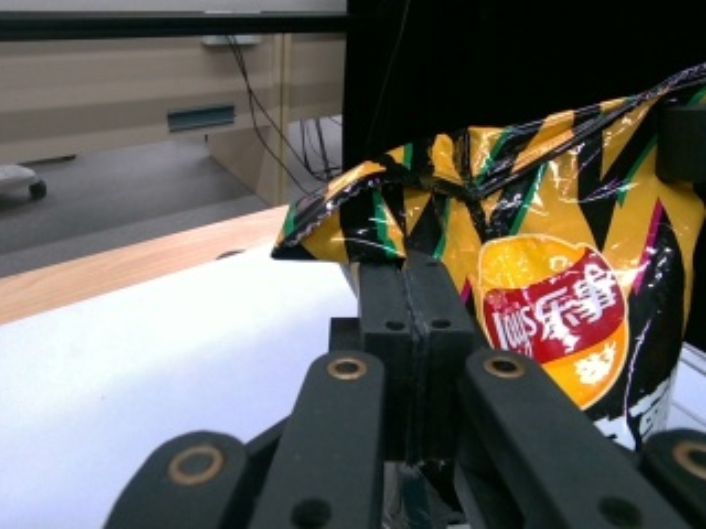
**Please report the distance between the lens and the chip bag at pixel (543, 254).
1) 5.2 centimeters 2) 7.4 centimeters 3) 14.7 centimeters 4) 10.4 centimeters**
3

**What depth would a depth sensor at the camera report for pixel (623, 395)?
1) 13.5 centimeters 2) 23.3 centimeters 3) 40.2 centimeters**
1

**how about pixel (557, 336), is it farther than 20 centimeters from the camera
1) Yes 2) No**
2

**Let me know the depth of pixel (484, 391).
1) 0.7 centimeters 2) 6.6 centimeters 3) 1.5 centimeters 4) 3.2 centimeters**
2

**If I'm looking through this camera, how far away is pixel (451, 137)?
1) 28.9 centimeters 2) 16.6 centimeters 3) 50.3 centimeters**
2

